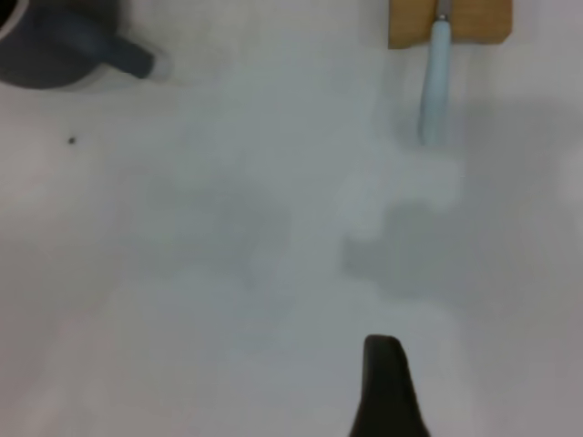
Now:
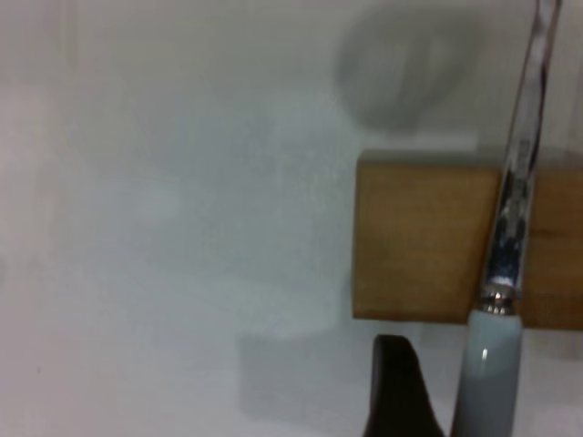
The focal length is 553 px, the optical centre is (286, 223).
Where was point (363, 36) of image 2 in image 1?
out of view
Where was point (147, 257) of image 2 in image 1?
[295, 62]
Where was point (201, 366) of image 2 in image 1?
[320, 114]
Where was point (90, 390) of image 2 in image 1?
[267, 131]
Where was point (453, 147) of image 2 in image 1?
out of view
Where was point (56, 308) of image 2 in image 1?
[252, 90]
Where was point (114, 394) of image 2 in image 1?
[278, 132]
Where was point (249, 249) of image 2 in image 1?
[342, 54]
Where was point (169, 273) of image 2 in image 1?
[305, 69]
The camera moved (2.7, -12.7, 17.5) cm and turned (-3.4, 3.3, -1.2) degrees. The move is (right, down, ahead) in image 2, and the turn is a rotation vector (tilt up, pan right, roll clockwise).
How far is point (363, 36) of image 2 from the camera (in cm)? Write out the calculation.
Same point in image 1: out of view, so can't triangulate
Estimated depth ≈ 14.0 cm
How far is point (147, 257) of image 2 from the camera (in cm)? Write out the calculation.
Same point in image 1: (295, 62)
Lens distortion: small
With the camera's turn undone = (295, 62) rotated by (3.4, -3.3, 1.2) degrees = (267, 26)
Parallax in y = 26 − 257 = -231 px
Pixels from centre = 26 − 223 = -197 px
Depth = (focal length × move down − pixels from centre × move ahead) / parallax = (553 × (-12.7) − (-197) × 17.5) / (-231) = (-7023.1 − (-3447.5)) / (-231) = -3575.6 / (-231) = 15.5 cm
